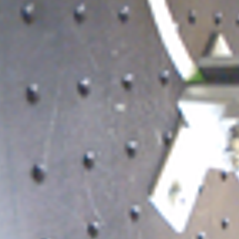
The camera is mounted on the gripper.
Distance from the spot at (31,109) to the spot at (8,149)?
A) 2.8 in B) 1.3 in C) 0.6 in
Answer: C
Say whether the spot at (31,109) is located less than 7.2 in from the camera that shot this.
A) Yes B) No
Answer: A
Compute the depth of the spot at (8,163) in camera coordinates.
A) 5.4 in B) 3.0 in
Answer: A
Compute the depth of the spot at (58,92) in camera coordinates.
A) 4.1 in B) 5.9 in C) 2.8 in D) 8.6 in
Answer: B
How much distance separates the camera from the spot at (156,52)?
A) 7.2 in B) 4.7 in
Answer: A
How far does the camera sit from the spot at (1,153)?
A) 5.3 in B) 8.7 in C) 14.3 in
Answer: A
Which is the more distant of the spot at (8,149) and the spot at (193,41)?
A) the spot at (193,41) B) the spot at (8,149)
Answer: A
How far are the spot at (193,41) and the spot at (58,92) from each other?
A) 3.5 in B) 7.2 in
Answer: A
